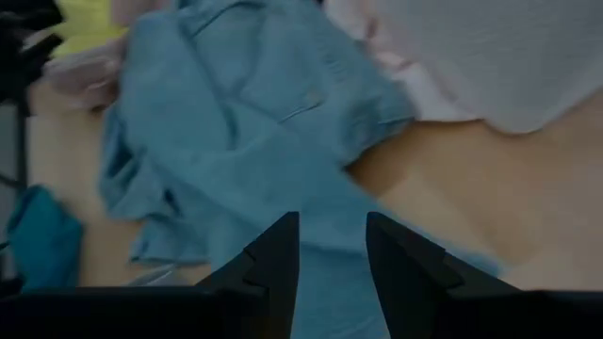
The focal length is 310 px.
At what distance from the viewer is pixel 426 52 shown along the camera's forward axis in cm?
26.6

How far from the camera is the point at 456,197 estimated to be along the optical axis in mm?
244

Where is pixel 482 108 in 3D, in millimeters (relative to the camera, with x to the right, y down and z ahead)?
(147, -52, 248)

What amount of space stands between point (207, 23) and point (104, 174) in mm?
187

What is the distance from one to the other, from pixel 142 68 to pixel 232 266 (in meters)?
0.319

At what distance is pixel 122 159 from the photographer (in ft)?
1.054

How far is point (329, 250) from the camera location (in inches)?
8.59

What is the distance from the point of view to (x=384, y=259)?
0.086 meters

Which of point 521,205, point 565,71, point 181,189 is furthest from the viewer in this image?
point 181,189

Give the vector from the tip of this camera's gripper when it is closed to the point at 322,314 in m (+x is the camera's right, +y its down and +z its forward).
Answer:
(0.002, 0.079, 0.097)

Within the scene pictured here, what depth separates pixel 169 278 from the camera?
0.257 metres

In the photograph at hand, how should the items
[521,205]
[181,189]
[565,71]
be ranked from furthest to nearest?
[181,189] > [521,205] > [565,71]

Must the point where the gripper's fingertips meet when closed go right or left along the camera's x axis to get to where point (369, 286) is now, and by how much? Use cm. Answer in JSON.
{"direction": "right", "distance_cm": 3.4}

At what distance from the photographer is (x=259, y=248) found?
0.075 meters

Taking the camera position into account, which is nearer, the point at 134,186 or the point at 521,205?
the point at 521,205

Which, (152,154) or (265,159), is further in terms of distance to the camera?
(152,154)

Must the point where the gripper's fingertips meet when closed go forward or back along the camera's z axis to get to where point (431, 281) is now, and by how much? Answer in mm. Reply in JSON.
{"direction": "back", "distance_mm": 48}

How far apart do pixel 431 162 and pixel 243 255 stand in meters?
0.230

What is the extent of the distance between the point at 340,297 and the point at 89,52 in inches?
15.95

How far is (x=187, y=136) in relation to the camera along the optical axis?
0.904 ft

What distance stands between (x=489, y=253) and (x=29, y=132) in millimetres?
629

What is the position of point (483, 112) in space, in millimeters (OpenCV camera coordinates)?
(149, -49, 251)

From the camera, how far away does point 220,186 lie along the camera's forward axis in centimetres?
24.2

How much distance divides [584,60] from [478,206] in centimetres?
11.3

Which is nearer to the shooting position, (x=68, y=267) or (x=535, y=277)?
(x=535, y=277)

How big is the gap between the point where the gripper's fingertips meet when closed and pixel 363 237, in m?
0.113

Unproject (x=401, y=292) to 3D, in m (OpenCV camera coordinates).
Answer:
(0.025, 0.030, 0.076)
